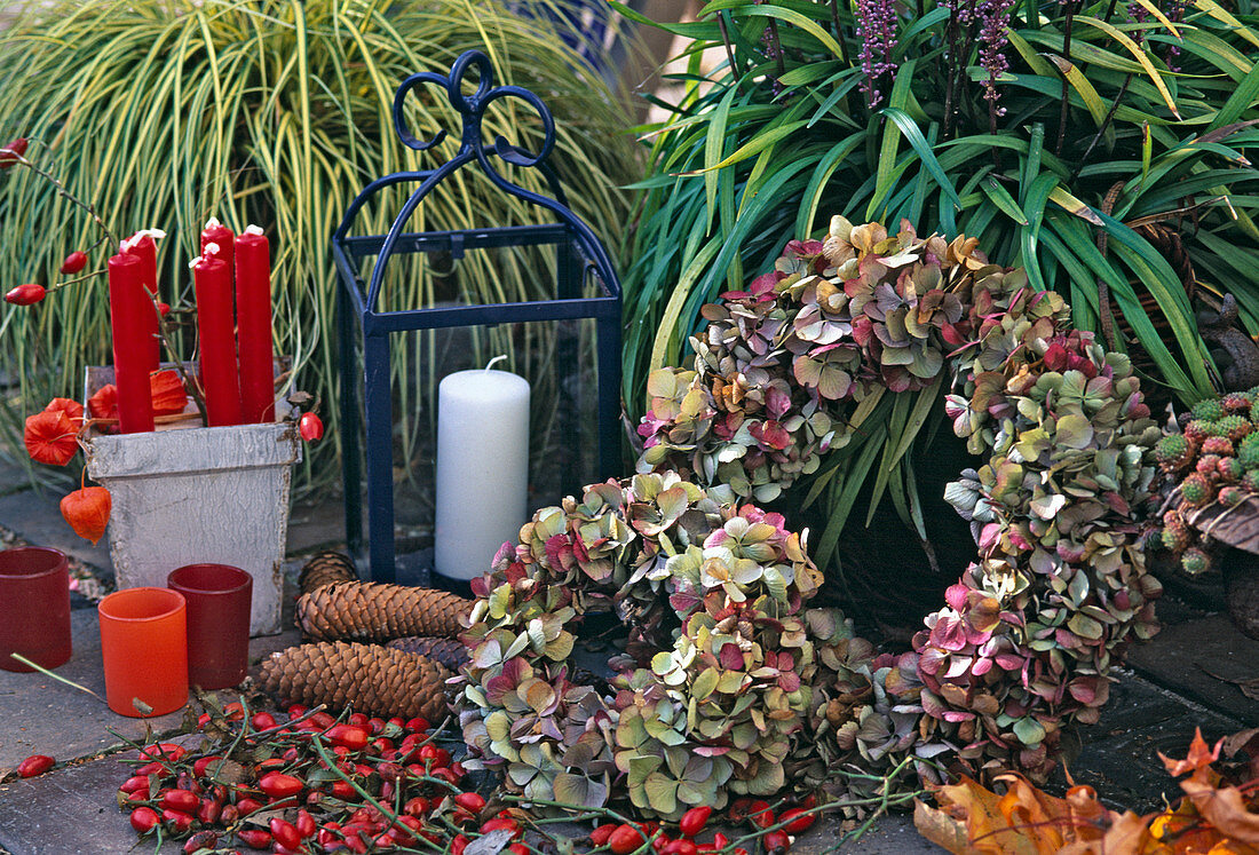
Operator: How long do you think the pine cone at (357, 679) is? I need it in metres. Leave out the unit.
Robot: 0.13
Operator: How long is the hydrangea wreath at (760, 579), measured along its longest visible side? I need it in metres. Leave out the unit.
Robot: 0.48
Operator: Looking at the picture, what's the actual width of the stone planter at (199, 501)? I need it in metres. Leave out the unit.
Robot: 0.16
